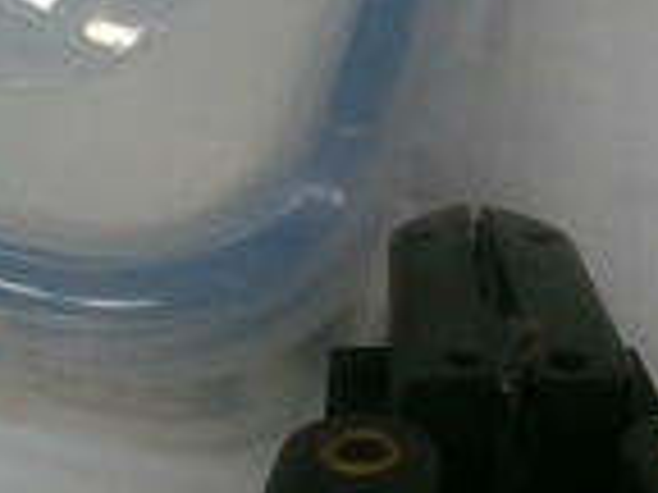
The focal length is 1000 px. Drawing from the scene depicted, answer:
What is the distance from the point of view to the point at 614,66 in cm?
13.4

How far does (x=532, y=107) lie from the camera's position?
0.429 feet

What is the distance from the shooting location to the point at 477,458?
7.5 cm

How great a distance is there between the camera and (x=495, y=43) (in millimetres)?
131

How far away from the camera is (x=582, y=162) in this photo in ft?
0.42

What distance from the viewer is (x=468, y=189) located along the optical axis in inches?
4.50

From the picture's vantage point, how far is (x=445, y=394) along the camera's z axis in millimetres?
74

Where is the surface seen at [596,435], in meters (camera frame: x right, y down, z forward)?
(0.020, 0.014, 0.073)

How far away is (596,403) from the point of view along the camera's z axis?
73 millimetres

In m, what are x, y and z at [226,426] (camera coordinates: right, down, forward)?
(-0.010, 0.017, 0.096)

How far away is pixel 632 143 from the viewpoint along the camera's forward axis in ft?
0.42
